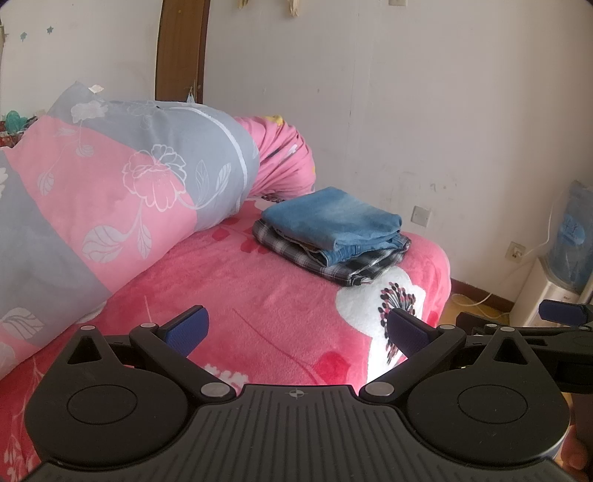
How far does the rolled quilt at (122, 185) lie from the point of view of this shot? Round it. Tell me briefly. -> 0.31 m.
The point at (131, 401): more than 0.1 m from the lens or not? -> No.
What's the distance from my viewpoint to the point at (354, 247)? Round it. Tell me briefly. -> Its depth is about 0.46 m.
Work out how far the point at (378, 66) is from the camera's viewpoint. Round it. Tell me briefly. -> Maybe 0.98 m.
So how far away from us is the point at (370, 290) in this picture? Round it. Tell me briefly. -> About 0.41 m.
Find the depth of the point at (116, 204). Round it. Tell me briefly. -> I'd estimate 0.30 m.
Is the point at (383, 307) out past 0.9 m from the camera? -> No.
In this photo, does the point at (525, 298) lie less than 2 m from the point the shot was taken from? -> Yes.
